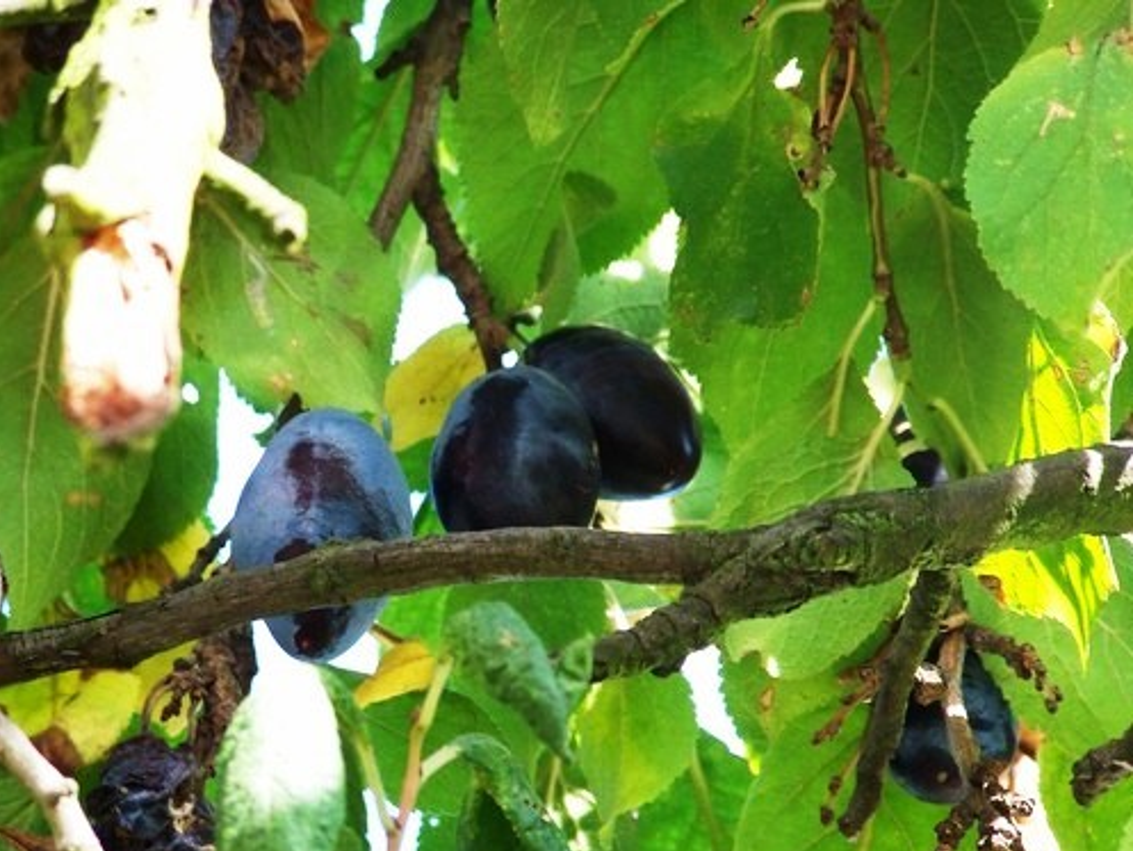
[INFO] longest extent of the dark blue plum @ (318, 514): 1.7 inches.
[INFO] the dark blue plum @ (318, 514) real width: 1.2 inches.
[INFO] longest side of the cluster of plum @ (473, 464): 3.3 inches.
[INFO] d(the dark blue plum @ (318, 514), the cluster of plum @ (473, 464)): 1.8 inches.
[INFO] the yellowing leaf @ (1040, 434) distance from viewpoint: 25.9 inches.
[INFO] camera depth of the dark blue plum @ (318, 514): 24.1 inches.
